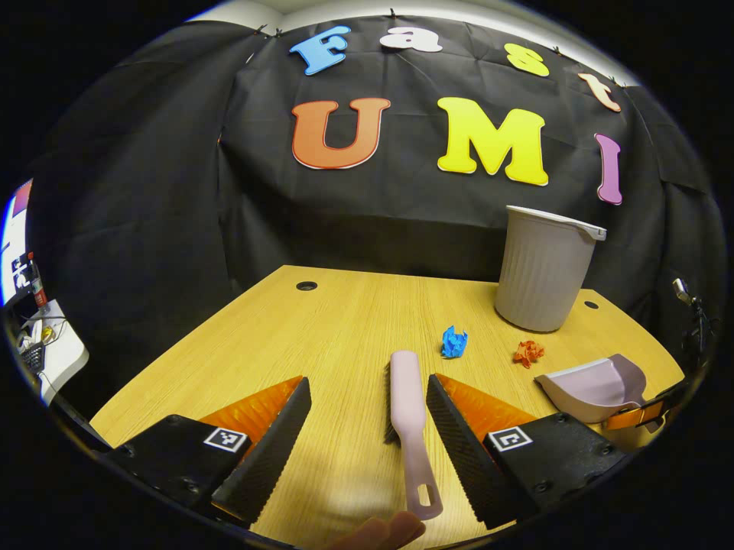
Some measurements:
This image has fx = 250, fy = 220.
<question>When you look at this picture and think about how far things are from the camera, which would you say is nearer, the spot at (211,194) or the spot at (358,121)? Reply in plain English.</question>
<answer>The spot at (358,121), I think.</answer>
<question>Between the spot at (244,410) and the spot at (333,250), what's the distance? In centimetres, please. Reply in plain English.</question>
<answer>~66.8 cm</answer>
<question>closer one? the spot at (244,410) / the spot at (564,167)
Reply in plain English.</question>
<answer>Should be the spot at (244,410).</answer>
<question>Of the spot at (520,262) and the spot at (333,250), which one is farther from the camera? Reply in plain English.</question>
<answer>the spot at (333,250)</answer>
<question>Is the spot at (243,180) less than 130 cm away from where the picture was taken? Answer yes or no.</question>
<answer>yes</answer>
<question>The spot at (520,262) from the spot at (211,194), distance? In centimetres, please. Reply in plain English.</question>
<answer>95.1 cm or so.</answer>
